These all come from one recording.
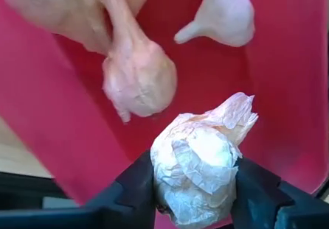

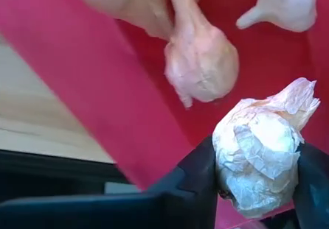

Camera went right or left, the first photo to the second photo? left
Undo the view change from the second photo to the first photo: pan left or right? left
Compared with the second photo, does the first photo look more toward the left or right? right
